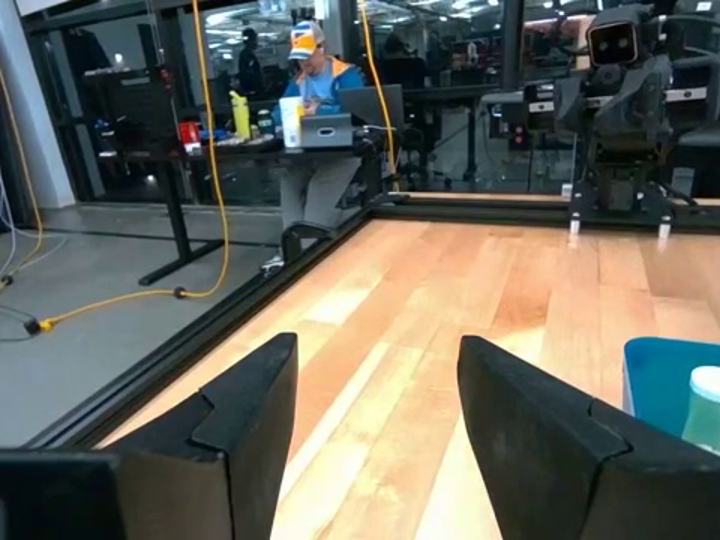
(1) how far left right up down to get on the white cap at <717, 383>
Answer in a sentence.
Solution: In the plane at right angles to the fingers, the tool must move to align with the white cap at <717, 383> by 18.8 cm to the right and 8.3 cm down.
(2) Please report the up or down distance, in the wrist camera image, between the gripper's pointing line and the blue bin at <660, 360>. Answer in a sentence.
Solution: In the gripper frame, the vertical correction needed to align with the blue bin at <660, 360> is 9.6 cm down.
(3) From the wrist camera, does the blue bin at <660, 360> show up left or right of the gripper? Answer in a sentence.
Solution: Relative to the end effector, the blue bin at <660, 360> falls on the right.
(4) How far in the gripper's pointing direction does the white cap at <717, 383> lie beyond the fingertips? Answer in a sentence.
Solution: Ignoring sideways offset, the white cap at <717, 383> is ahead of the fingertips along the gripper's pointing direction by 12.1 cm.
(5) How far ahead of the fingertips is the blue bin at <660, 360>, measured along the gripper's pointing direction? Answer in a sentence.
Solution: The fingertips would draw level with the blue bin at <660, 360> after a forward move of 16.5 cm.
